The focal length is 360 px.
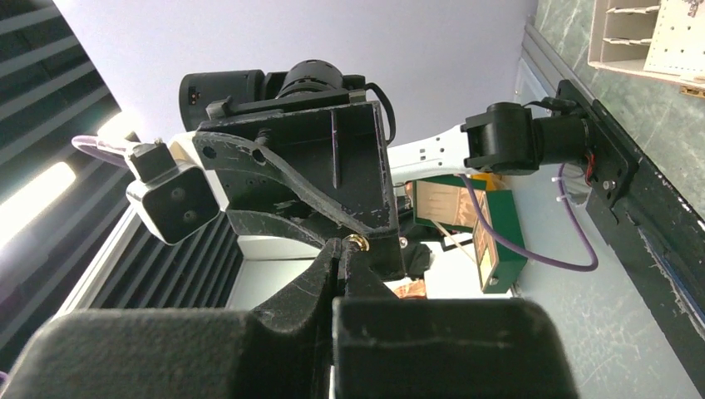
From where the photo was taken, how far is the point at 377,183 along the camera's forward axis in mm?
161

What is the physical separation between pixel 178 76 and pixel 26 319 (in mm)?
1928

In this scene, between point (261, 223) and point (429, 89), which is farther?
point (429, 89)

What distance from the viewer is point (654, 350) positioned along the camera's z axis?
1.193ft

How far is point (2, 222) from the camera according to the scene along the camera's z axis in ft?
5.32

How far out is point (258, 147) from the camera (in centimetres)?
17.9

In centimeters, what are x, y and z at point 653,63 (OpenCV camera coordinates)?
(18.7, -8.5, 22.6)

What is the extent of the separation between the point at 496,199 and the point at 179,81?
28.92 inches

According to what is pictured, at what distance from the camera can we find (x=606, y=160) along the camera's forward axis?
1.359 ft

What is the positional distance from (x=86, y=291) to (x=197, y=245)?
2552 mm

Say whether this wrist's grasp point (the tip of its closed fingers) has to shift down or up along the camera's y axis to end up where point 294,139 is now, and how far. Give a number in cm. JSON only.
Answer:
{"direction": "up", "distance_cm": 5.0}

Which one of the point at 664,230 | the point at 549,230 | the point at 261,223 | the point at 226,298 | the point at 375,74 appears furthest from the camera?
the point at 226,298

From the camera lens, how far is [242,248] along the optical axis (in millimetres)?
3724

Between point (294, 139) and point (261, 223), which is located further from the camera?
point (261, 223)

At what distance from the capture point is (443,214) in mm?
984

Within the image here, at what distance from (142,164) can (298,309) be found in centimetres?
18.7

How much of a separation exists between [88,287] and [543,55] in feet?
3.17

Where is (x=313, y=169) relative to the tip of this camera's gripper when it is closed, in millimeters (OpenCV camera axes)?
(-17, -33, 28)

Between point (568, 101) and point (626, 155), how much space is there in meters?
0.14

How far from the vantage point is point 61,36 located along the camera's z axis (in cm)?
209.0

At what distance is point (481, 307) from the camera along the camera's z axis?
0.03 metres

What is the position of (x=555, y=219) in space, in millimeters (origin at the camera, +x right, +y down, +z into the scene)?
(325, 35, 593)

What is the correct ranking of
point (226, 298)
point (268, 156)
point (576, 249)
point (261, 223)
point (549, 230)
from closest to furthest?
point (268, 156) → point (261, 223) → point (576, 249) → point (549, 230) → point (226, 298)

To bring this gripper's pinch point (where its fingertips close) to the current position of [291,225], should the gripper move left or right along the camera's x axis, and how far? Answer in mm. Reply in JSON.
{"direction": "left", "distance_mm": 33}

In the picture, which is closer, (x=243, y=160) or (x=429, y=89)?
(x=243, y=160)

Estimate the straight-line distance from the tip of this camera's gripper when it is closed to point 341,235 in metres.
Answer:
0.03

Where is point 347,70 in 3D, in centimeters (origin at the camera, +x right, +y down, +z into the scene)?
(-2.4, -25.5, 71.9)
